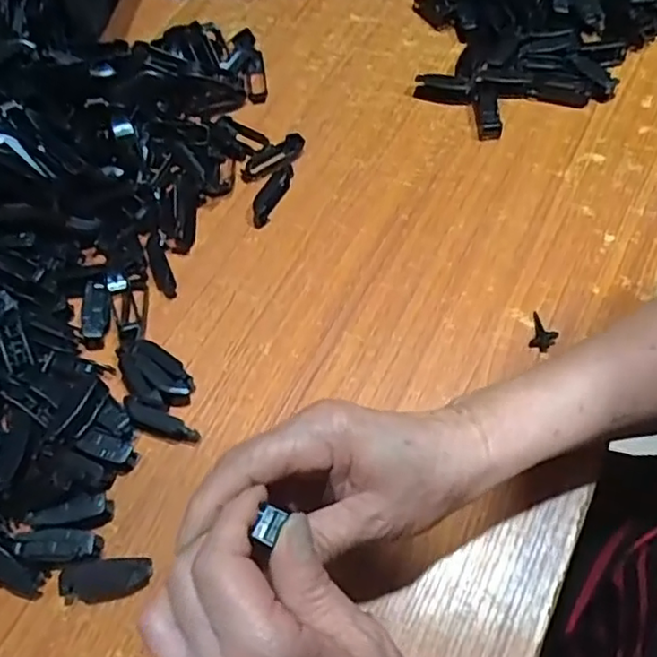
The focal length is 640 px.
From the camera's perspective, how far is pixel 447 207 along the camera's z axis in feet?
1.578

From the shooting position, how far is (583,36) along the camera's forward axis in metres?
0.531

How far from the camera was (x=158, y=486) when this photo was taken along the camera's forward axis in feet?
1.293

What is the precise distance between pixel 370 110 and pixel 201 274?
20.7 cm

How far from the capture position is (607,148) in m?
0.489

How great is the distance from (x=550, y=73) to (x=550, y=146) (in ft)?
0.216

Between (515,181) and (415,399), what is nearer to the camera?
(415,399)

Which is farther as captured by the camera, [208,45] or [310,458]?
[208,45]

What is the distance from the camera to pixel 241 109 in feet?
1.807

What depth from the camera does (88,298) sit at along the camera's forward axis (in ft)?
1.482

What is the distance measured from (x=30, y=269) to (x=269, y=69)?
0.279m

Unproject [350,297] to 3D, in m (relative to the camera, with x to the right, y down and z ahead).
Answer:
(0.015, -0.022, 0.448)

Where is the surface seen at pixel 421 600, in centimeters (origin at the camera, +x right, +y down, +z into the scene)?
(5.1, 14.8, 34.6)

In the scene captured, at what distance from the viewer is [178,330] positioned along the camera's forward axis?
45.1cm

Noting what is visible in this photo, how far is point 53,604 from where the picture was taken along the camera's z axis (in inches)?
14.23

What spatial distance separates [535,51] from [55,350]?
0.443 metres

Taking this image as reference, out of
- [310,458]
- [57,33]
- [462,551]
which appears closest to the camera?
[310,458]

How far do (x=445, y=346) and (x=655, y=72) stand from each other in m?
0.307

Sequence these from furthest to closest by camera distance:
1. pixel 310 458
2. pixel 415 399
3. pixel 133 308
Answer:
pixel 133 308 > pixel 415 399 > pixel 310 458

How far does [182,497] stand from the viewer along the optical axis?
0.388m

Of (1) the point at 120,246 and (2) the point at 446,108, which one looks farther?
(2) the point at 446,108

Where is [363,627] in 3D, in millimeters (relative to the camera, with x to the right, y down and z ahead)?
(13, 115, 244)

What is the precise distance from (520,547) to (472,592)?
3.6 centimetres
